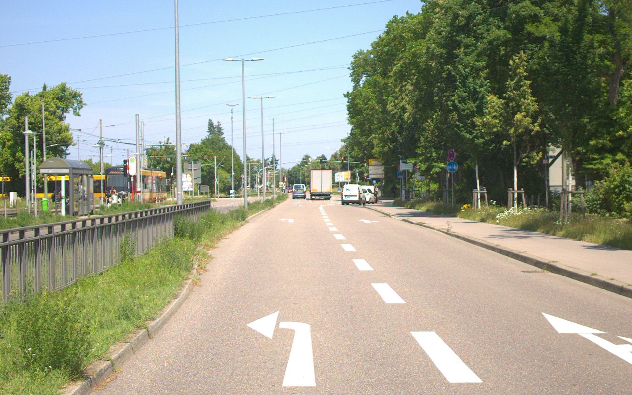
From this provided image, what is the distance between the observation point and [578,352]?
10.6 metres

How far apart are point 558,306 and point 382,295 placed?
2.60 m

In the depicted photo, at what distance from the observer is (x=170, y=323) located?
1207 cm

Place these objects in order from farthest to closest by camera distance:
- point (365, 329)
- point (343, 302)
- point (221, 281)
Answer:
point (221, 281) > point (343, 302) > point (365, 329)

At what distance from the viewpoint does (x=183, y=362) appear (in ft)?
32.4

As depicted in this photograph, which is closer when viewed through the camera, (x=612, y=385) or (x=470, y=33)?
(x=612, y=385)

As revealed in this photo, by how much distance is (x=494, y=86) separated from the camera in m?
50.7

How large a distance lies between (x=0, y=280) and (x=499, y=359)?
491cm

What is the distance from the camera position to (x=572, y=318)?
13278 mm

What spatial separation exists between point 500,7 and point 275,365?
153 feet

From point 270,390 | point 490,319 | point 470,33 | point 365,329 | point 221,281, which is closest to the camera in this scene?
point 270,390

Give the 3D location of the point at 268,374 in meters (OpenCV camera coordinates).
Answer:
(-0.38, 1.47, 9.26)

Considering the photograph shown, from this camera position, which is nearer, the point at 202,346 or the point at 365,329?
the point at 202,346

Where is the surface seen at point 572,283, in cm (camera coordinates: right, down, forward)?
(422, 145, 1840)

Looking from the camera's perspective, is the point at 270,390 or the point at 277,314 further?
the point at 277,314

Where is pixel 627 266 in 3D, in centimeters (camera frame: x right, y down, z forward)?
(554, 129, 1994)

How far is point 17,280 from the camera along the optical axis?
1182cm

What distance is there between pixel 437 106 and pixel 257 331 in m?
66.7

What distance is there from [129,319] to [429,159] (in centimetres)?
6686

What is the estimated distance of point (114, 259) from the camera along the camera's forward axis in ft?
57.6

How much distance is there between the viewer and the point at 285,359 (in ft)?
32.8

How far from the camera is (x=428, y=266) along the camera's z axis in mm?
21965

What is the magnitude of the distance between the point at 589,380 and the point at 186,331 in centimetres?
462
